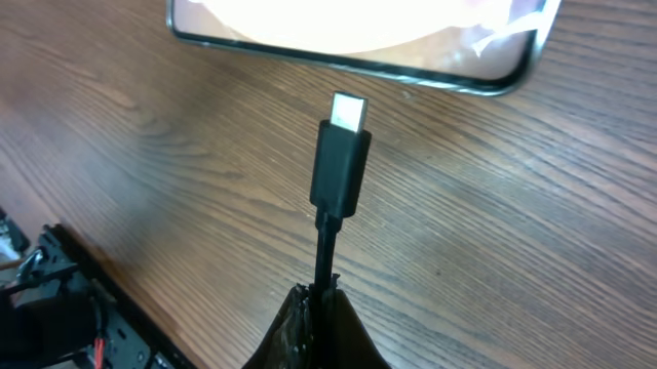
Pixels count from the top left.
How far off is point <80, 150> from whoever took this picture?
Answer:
0.444 meters
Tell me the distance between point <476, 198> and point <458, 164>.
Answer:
0.029 meters
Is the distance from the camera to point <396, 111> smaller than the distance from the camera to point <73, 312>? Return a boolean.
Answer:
True
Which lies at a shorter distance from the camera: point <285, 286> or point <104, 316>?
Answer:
Point <285, 286>
